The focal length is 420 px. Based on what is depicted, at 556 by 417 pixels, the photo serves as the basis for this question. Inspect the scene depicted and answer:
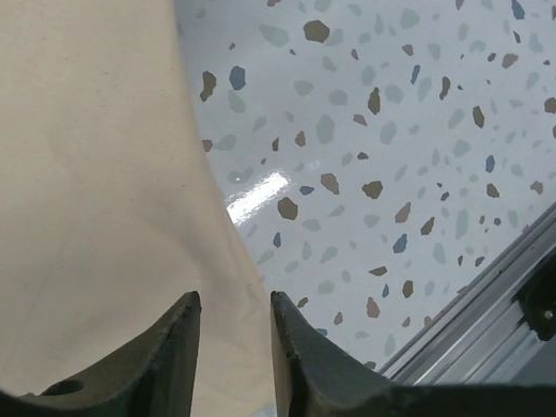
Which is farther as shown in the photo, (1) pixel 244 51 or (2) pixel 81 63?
(1) pixel 244 51

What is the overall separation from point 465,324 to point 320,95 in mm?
264

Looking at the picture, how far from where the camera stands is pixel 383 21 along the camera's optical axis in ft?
1.086

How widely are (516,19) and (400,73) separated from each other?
14.2 cm

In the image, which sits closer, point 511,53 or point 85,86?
point 85,86

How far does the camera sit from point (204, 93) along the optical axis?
10.91 inches

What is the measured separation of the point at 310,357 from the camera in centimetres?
8.7

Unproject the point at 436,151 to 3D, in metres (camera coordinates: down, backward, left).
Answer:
(-0.049, -0.368, -0.137)

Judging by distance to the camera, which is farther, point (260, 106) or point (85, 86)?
point (260, 106)

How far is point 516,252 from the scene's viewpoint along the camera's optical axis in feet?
1.396

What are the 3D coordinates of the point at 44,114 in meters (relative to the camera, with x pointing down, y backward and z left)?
(-0.045, -0.194, 0.111)

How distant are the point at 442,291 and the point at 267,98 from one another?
24.0 centimetres

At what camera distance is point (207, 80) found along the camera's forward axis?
0.277 meters

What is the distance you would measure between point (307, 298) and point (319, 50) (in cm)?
18.7

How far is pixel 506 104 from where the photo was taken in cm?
39.8

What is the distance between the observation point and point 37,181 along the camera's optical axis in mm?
196

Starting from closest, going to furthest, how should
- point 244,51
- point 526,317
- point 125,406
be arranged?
1. point 125,406
2. point 244,51
3. point 526,317

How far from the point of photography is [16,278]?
0.642 ft

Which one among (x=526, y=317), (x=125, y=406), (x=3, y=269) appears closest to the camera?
(x=125, y=406)

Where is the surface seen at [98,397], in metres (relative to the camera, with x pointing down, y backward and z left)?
(0.029, -0.062, 0.028)

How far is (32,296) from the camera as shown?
19.9cm

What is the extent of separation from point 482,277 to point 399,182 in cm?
14.3

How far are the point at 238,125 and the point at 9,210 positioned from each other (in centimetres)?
15.2
